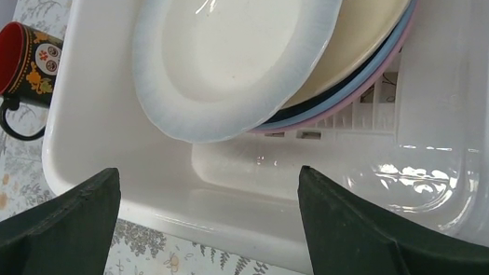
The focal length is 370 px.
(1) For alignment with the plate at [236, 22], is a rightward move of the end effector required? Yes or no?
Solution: Yes
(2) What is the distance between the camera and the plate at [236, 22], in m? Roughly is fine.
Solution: 0.27 m
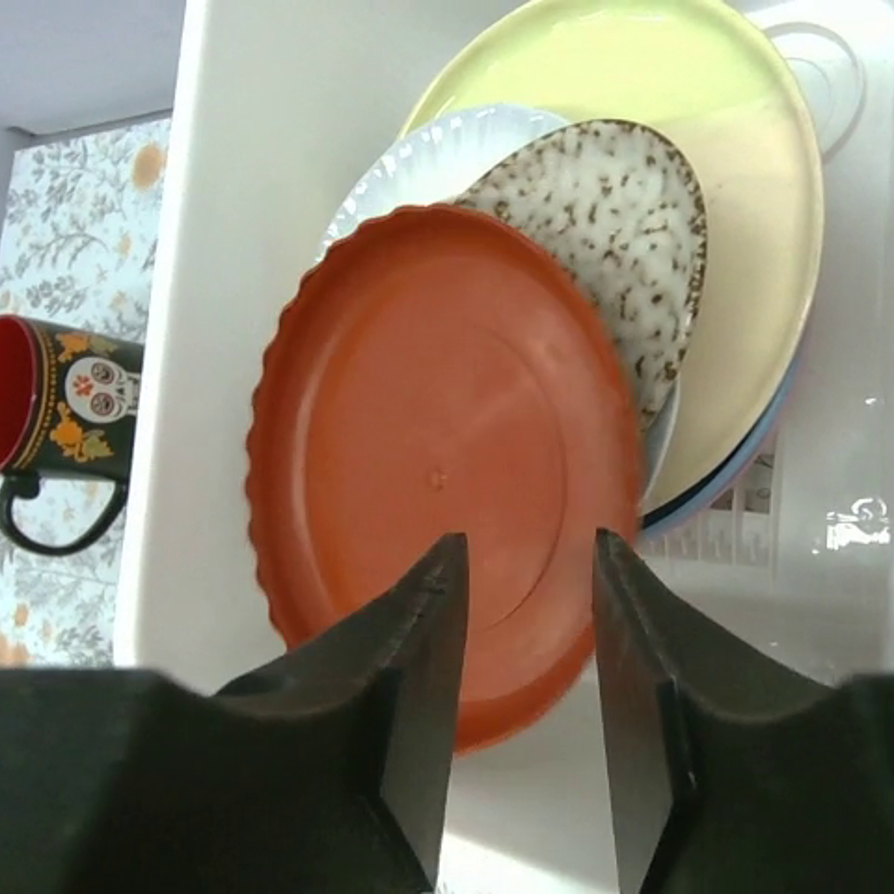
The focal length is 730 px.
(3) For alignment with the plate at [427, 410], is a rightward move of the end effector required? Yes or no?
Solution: No
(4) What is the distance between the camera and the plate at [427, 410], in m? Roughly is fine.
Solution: 0.25 m
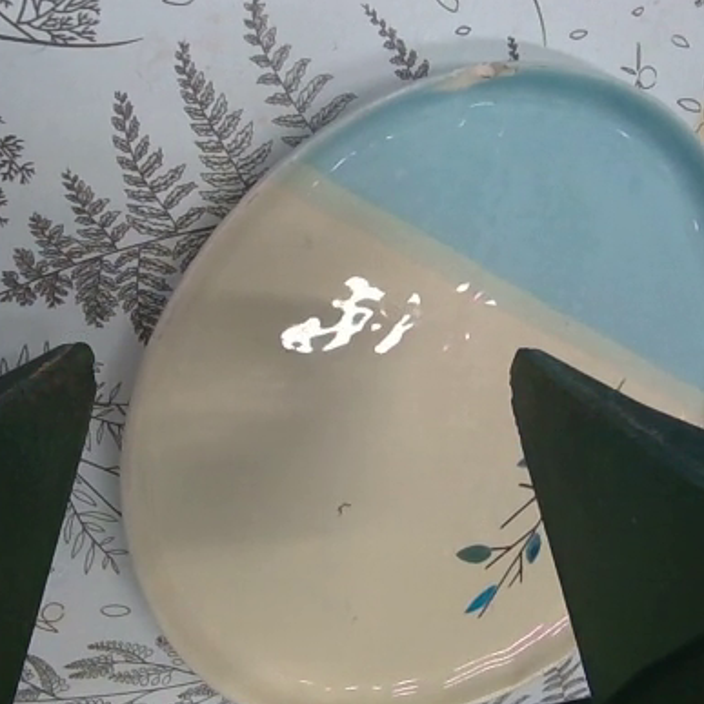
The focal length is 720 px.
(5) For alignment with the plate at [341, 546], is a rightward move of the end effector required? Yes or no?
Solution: Yes
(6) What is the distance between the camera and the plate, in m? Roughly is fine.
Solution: 0.21 m
